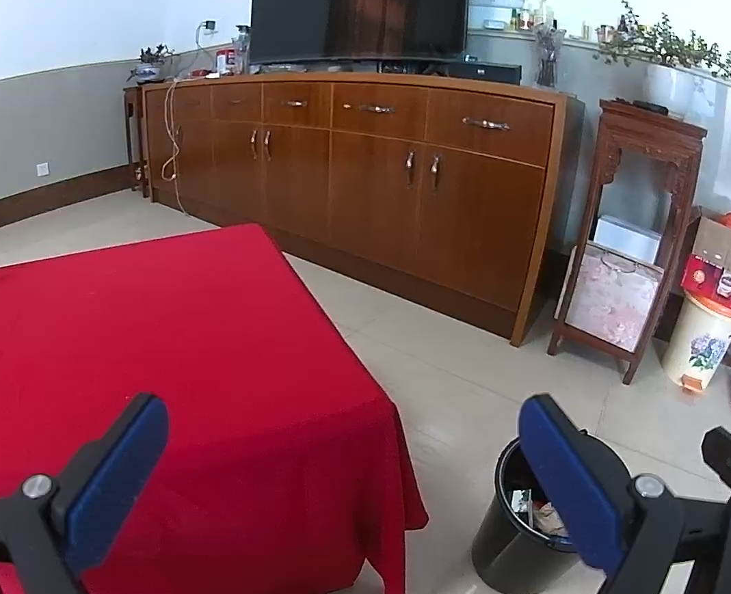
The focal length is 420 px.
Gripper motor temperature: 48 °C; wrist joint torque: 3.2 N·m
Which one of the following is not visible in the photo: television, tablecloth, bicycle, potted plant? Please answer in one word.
Bicycle
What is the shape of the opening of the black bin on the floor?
Round
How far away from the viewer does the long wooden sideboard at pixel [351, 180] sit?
4.6 ft
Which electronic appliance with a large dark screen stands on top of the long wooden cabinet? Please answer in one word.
Television
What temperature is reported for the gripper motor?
48 °C
